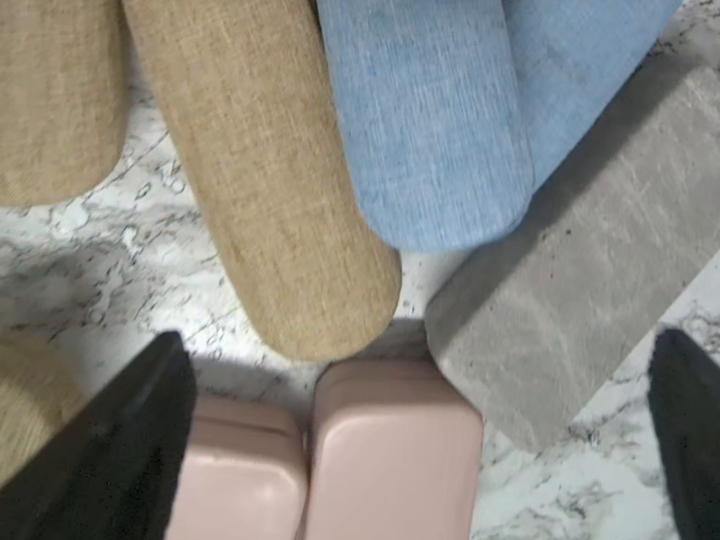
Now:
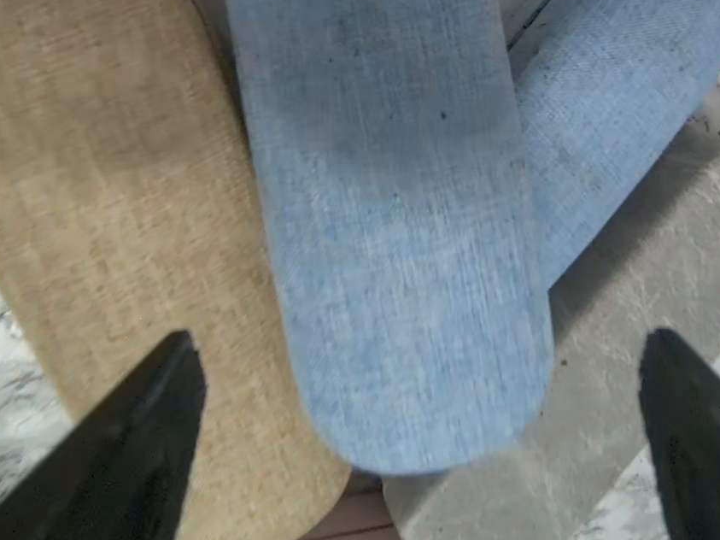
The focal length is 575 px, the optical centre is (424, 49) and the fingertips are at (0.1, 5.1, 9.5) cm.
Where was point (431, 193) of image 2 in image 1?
[437, 40]
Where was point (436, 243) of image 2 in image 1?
[441, 74]
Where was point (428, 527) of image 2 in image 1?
[461, 360]
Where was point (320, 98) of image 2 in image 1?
out of view
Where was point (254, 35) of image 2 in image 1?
out of view
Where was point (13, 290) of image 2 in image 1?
[173, 116]
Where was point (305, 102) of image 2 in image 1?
out of view
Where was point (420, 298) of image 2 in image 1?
[431, 112]
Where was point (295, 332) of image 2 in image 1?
[349, 144]
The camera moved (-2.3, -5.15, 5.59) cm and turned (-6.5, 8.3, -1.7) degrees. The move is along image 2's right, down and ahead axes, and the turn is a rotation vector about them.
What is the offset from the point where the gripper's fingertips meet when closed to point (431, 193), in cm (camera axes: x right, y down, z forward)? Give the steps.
In image 1: (437, 40)
Lens distortion: small
Corrected for the turn = (437, 40) rotated by (6.5, -8.3, 1.7) degrees = (354, -27)
Shift in y = -27 - 193 = -220 px
Pixels from centre = -27 - 49 = -76 px
Depth = (focal length * move down - pixels from centre * move ahead) / shift = (575 * (-5.15) - (-76) * 5.59) / (-220) = (-2961.25 - (-424.84)) / (-220) = -2536.41 / (-220) = 11.5 cm
Right of the camera ≈ 0.1 cm
Down from the camera ≈ 2.7 cm
From the fingertips = (right, down, depth) - fingertips = (0.1, 2.7, 11.5) - (0.1, 5.1, 9.5) = (0.0, -2.4, 2.0) cm
Would the fingertips close on that exact spot? no
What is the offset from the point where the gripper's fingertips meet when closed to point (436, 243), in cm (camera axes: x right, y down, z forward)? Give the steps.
In image 1: (441, 74)
Lens distortion: small
Corrected for the turn = (441, 74) rotated by (6.5, -8.3, 1.7) degrees = (358, 8)
Shift in y = 8 - 243 = -235 px
Pixels from centre = 8 - 49 = -41 px
Depth = (focal length * move down - pixels from centre * move ahead) / shift = (575 * (-5.15) - (-41) * 5.59) / (-235) = (-2961.25 - (-229.19)) / (-235) = -2732.06 / (-235) = 11.6 cm
Right of the camera ≈ 0.2 cm
Down from the camera ≈ 3.6 cm
From the fingertips = (right, down, depth) - fingertips = (0.2, 3.6, 11.6) - (0.1, 5.1, 9.5) = (0.1, -1.5, 2.1) cm
Would the fingertips close on that exact spot? no
